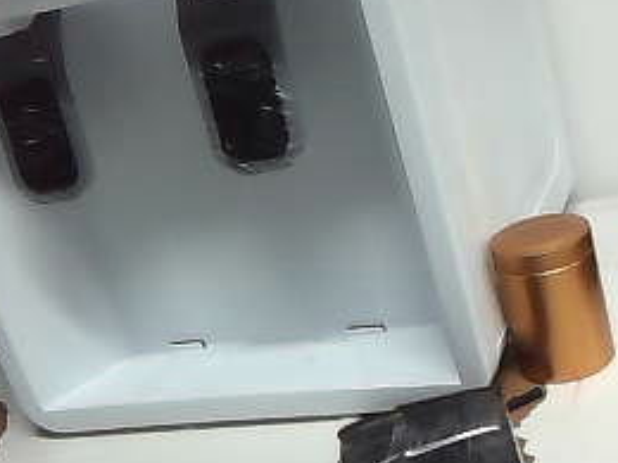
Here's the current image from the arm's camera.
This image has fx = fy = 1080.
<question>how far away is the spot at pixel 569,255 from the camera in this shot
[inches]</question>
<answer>About 17.6 in.</answer>
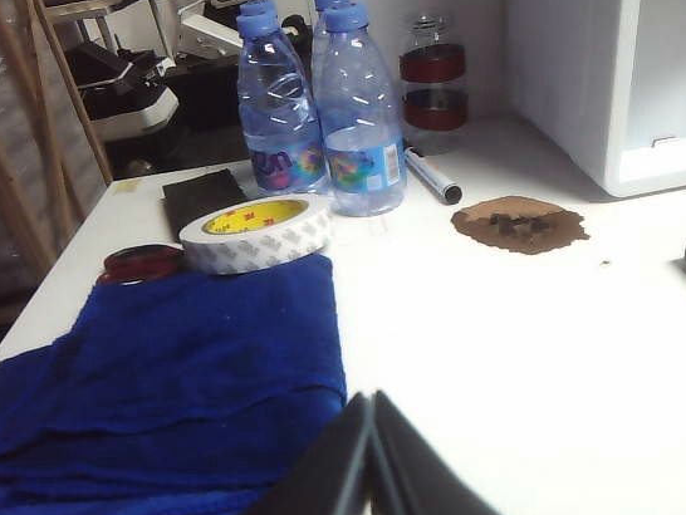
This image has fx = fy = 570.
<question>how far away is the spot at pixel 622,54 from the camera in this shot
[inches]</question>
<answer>About 15.3 in.</answer>
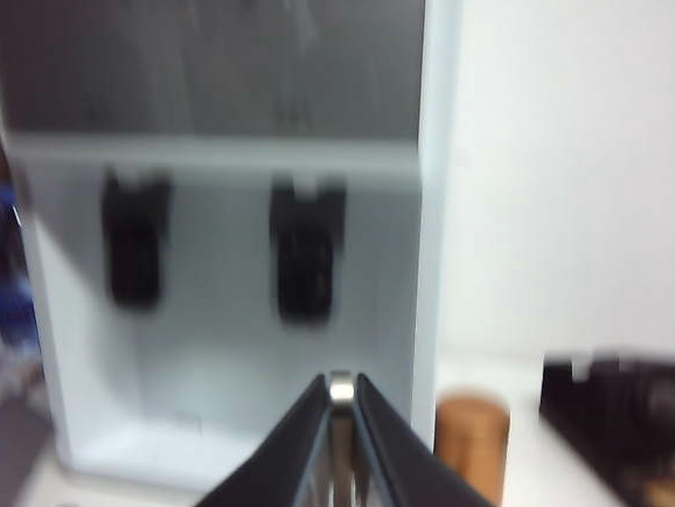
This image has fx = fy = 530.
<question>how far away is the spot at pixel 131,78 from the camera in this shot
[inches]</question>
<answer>About 9.7 in.</answer>
